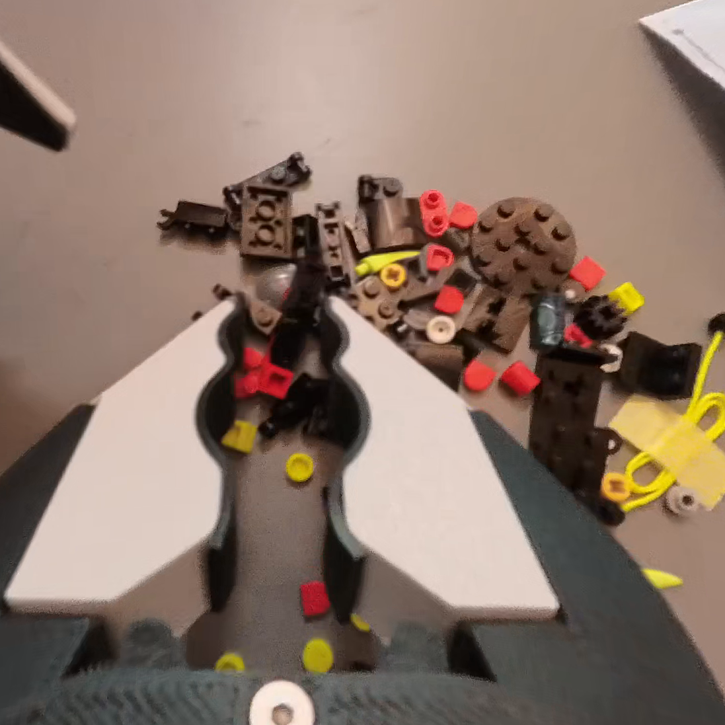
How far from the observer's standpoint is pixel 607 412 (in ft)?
0.55

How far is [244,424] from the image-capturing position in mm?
150

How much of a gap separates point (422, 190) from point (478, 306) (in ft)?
0.14

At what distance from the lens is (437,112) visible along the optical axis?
0.603 feet

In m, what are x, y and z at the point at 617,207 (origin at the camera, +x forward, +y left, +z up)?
(0.183, -0.079, 0.050)

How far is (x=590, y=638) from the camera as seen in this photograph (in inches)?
2.59

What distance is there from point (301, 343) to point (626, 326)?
0.10m

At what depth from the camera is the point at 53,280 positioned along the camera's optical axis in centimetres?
15.7

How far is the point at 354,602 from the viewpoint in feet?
0.25

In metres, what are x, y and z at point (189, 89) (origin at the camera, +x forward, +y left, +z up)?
(0.176, 0.062, 0.096)

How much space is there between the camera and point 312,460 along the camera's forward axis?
152 mm

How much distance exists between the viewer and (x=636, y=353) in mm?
168

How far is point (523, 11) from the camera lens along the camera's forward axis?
195mm

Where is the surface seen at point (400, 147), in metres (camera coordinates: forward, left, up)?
(0.180, -0.011, 0.073)
